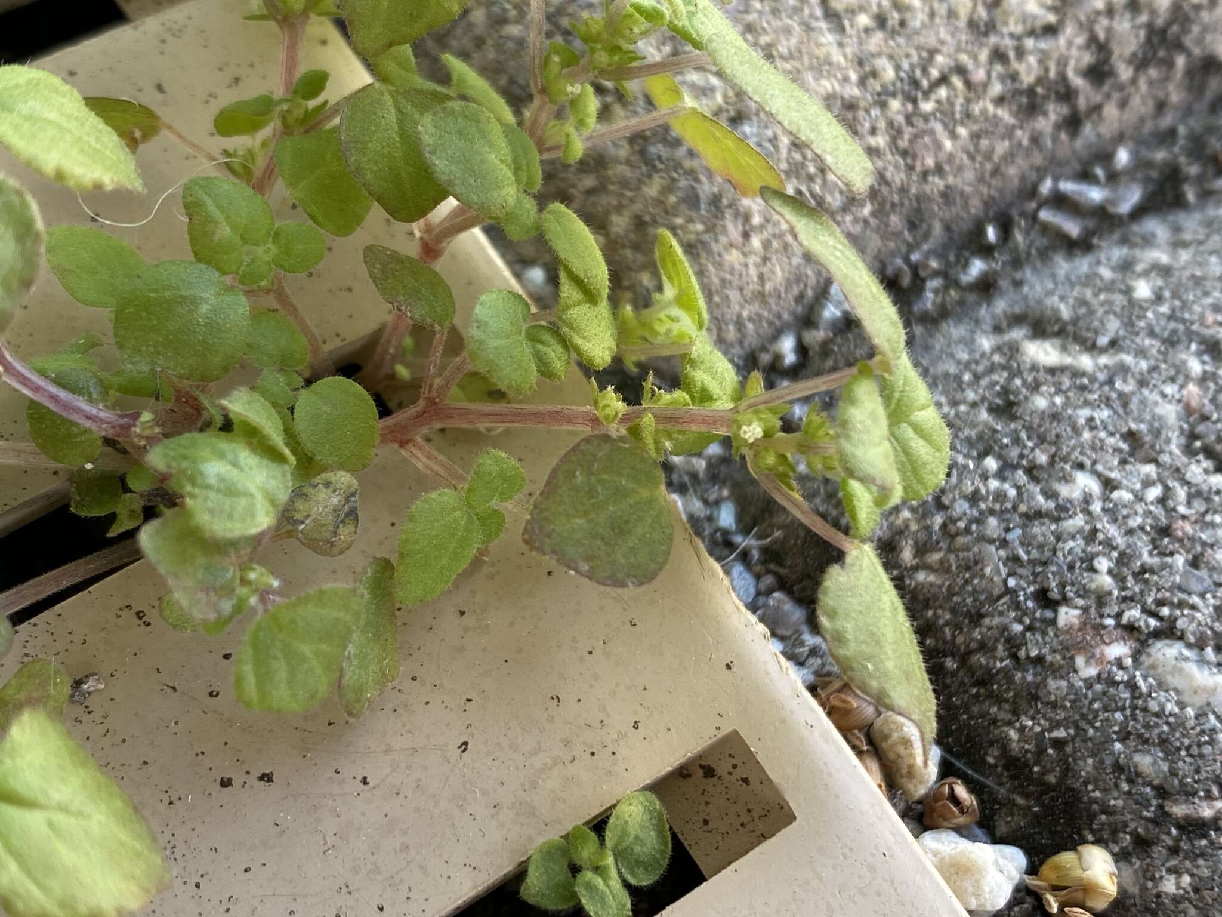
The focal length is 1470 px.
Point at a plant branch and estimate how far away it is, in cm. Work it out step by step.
Position in the image: (619, 130)
Edges: (539, 156), (687, 108)
Apparent span = √((687 - 539)² + (156 - 108)²) = 156 px
True span ≈ 1.3 cm
Distance = focal length × true span / apparent span = 1470 × 1.3 / 156 = 12.2 cm
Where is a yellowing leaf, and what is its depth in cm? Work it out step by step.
Position in the image: (715, 142)
Edges: (645, 80), (783, 190)
Apparent span = √((783 - 645)² + (190 - 80)²) = 176 px
True span ≈ 1.6 cm
Distance = focal length × true span / apparent span = 1470 × 1.6 / 176 = 13.4 cm
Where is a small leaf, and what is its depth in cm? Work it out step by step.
Position in the image: (875, 639)
Edges: (838, 565), (929, 748)
Apparent span = √((929 - 838)² + (748 - 565)²) = 204 px
True span ≈ 1.6 cm
Distance = focal length × true span / apparent span = 1470 × 1.6 / 204 = 11.5 cm
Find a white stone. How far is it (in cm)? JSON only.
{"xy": [904, 754], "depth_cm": 15.0}
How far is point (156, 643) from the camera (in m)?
0.13
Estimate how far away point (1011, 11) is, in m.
0.18
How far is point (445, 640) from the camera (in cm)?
13.1
